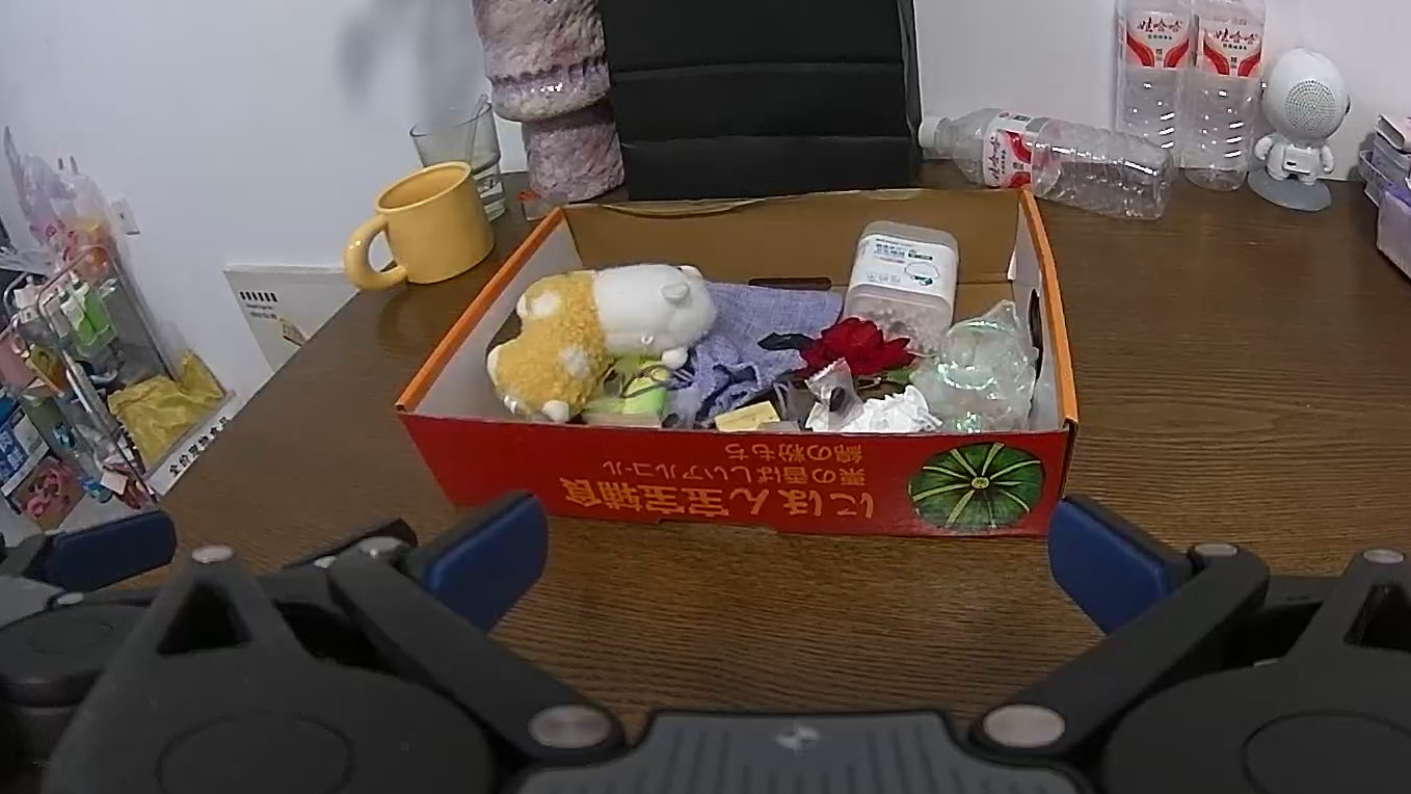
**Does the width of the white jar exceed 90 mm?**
no

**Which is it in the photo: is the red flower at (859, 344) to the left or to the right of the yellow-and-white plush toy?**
right

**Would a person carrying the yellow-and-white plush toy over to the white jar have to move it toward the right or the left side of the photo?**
right

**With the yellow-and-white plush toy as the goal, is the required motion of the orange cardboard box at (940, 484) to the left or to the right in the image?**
left

